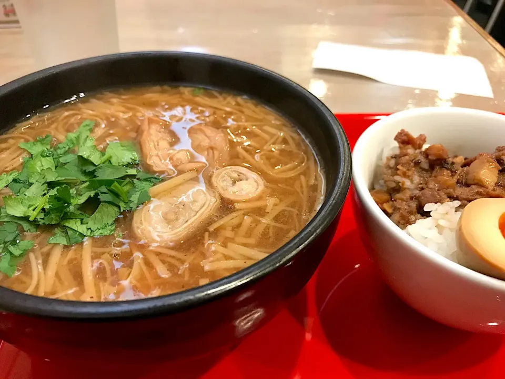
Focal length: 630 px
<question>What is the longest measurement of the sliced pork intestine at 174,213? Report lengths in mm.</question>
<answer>around 44 millimetres</answer>
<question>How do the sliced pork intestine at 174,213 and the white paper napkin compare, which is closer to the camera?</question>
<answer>the sliced pork intestine</answer>
